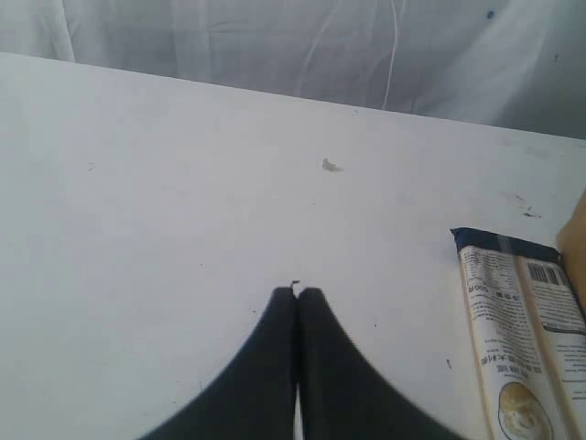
**Question:** how far the surface at <495, 285> from the surface at <382, 395>
Give it in cm. A rough figure will do. Digits only.
**Answer:** 33

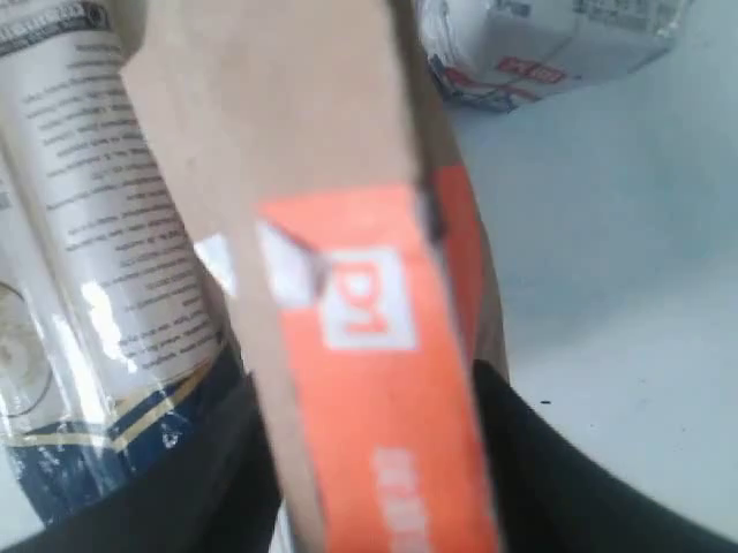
**Question:** how far the surface at <512, 459> from the surface at <54, 491>
Give it in cm. A rough figure will do. Digits only.
**Answer:** 16

